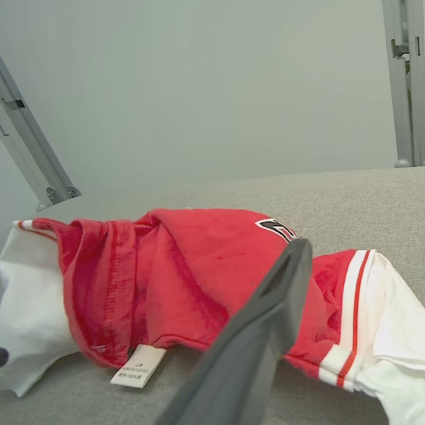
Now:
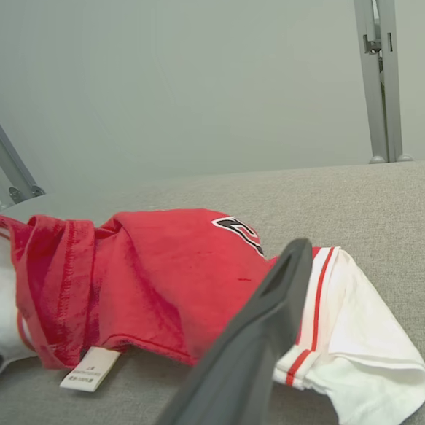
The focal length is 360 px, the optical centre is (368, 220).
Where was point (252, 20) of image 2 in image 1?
[282, 26]
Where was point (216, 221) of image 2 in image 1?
[259, 222]
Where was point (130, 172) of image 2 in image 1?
[162, 174]
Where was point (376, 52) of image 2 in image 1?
[403, 56]
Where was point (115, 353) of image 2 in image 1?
[162, 351]
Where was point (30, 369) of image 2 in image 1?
[79, 364]
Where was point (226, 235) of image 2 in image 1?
[269, 236]
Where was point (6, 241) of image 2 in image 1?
[51, 243]
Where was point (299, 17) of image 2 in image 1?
[328, 22]
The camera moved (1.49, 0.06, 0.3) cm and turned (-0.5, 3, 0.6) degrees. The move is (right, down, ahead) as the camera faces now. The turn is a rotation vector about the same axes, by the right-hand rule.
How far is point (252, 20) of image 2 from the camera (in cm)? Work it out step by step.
In image 1: (282, 26)
Lens distortion: small
Without the rotation = (282, 26) rotated by (0.5, -3, -0.6) degrees = (259, 20)
Parallax in x = 259 − 252 = 7 px, too small to triangulate
Estimated depth ≈ 73.7 cm
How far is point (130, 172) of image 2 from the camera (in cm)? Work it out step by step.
In image 1: (162, 174)
Lens distortion: small
Without the rotation = (162, 174) rotated by (0.5, -3, -0.6) degrees = (135, 172)
Parallax in x = 135 − 130 = 5 px, too small to triangulate
Estimated depth ≈ 95.6 cm
